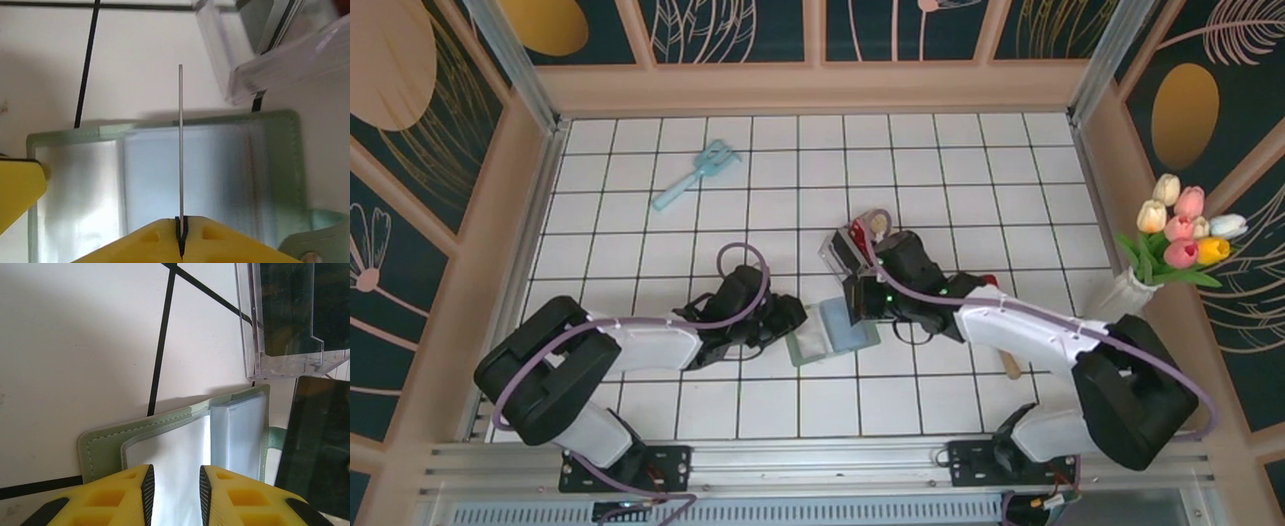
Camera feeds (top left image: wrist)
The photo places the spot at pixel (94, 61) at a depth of 20 centimeters.
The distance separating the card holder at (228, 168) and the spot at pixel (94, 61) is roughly 10 centimeters.
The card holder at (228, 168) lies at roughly 16 centimeters from the camera.
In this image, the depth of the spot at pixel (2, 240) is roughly 23 centimeters.
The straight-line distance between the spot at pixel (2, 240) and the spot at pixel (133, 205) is 11 centimeters.
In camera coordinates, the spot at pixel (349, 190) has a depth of 14 centimeters.
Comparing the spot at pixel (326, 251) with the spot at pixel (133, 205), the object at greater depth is the spot at pixel (133, 205).
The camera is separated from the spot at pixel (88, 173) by 19 centimeters.
